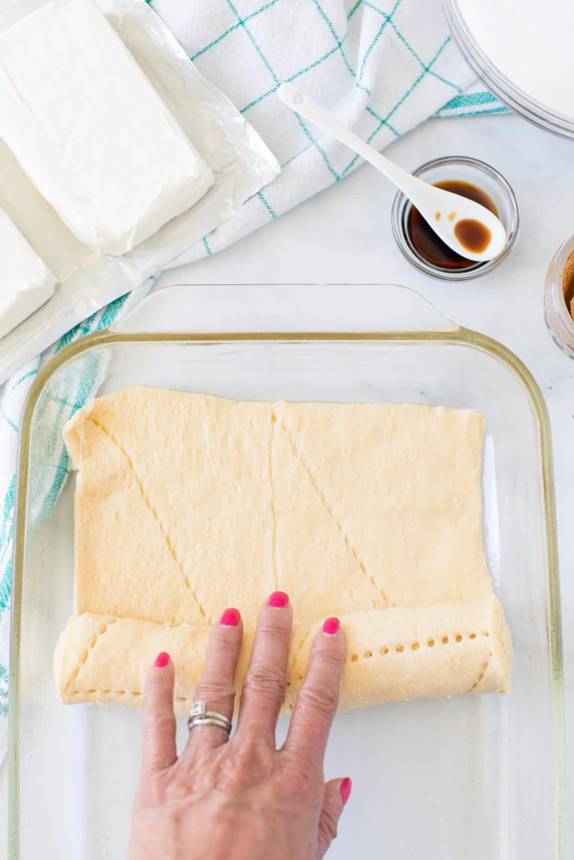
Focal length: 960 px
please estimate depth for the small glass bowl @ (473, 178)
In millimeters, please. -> 476 mm.
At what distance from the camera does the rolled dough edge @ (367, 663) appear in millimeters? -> 425 mm.
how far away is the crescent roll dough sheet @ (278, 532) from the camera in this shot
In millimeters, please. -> 453 mm.
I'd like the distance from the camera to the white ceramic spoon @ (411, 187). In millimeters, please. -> 459 mm.
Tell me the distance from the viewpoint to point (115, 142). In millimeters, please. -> 459 mm.
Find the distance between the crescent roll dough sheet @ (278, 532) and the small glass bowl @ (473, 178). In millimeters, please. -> 199 mm.
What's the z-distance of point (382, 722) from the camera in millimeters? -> 456 mm.
